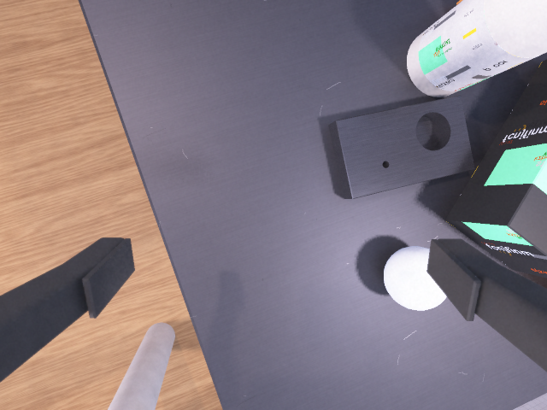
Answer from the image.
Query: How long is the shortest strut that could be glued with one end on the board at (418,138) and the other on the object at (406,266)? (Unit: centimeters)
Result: 4.1
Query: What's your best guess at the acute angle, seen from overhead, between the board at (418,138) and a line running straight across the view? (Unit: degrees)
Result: 13
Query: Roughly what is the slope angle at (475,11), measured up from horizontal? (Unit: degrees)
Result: 90
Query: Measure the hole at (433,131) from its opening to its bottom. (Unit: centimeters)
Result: 1.3
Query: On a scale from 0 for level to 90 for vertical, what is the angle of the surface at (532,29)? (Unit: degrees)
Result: 64
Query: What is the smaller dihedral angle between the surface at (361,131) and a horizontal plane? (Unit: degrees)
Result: 0
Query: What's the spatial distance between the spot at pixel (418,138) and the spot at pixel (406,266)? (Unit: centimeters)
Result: 9.7
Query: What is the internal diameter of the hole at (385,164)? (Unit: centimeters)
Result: 0.5
